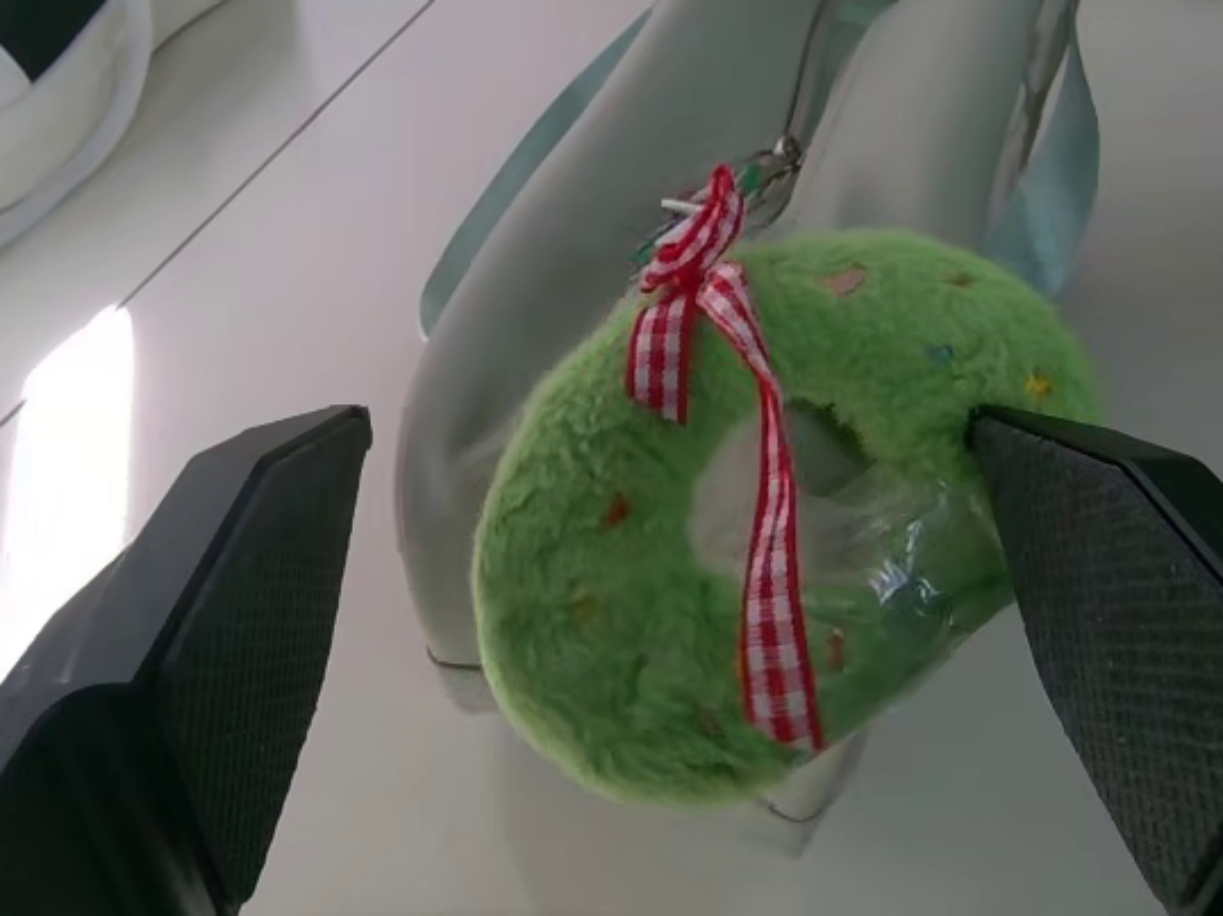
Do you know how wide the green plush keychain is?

About 54 mm.

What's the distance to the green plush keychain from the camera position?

About 103 mm.

